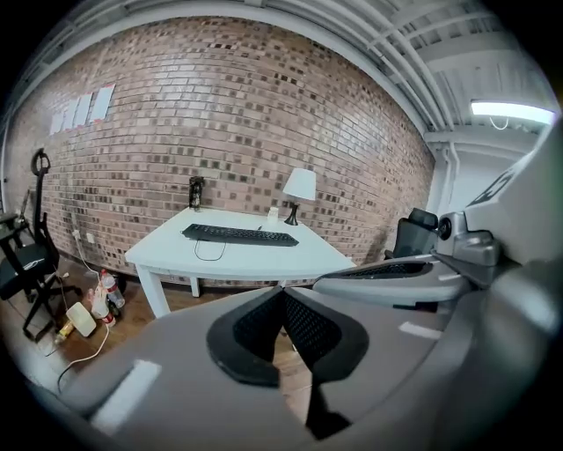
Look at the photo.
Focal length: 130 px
Query: Depth of pixel <299, 284> minus depth of pixel <186, 146> in cm? Tell me briefly.
Result: 60.8 centimeters behind.
Query: Could you estimate how far the keyboard at <239, 235> is from the camera in cm? Tell me briefly.
Result: Looks like 50.2 centimeters.
Query: which one is more distant pixel <235, 187> or pixel <375, 136>
Answer in a sentence.
Result: The farther one is pixel <375, 136>.
Query: In this picture, how far from the camera is pixel <177, 232> in cm? Answer in a sentence.
Result: The depth is 43.4 centimeters.
Query: Now determine: pixel <223, 109> or pixel <364, 229>, which is farther from the camera? Answer in a sentence.
Result: The more distant is pixel <364, 229>.
